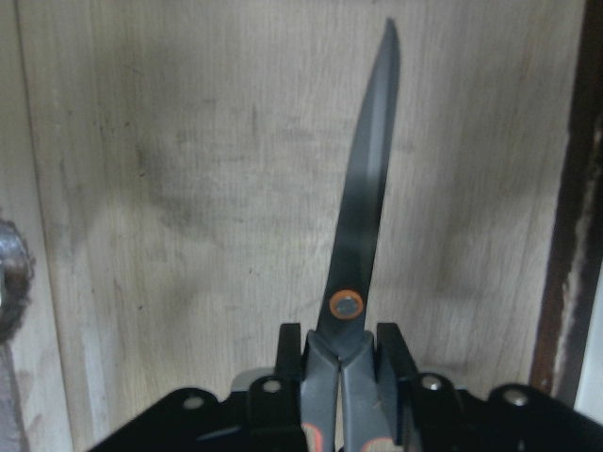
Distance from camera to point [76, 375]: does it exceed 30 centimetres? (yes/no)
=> No.
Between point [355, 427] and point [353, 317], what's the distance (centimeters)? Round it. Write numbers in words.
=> Four centimetres.
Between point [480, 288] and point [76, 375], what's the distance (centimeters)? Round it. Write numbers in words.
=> Twenty centimetres.
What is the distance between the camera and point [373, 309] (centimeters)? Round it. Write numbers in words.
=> Twenty-two centimetres.
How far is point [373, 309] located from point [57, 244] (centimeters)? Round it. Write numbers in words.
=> Fifteen centimetres.
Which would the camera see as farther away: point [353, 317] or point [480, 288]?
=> Point [480, 288].
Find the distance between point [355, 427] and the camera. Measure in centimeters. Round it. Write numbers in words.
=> Fifteen centimetres.
